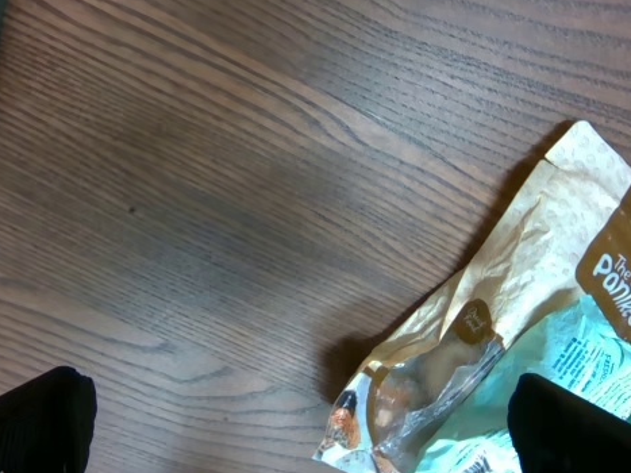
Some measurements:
estimated depth of the spot at 218,277: 24.2cm
distance camera to the spot at 446,215: 23.8cm
estimated depth of the spot at 212,247: 23.7cm
straight-line distance the spot at 242,287 to the spot at 218,277: 1.4cm
the spot at 22,341 depth estimate: 24.8cm
straight-line distance the spot at 212,247 to the spot at 174,414: 11.2cm
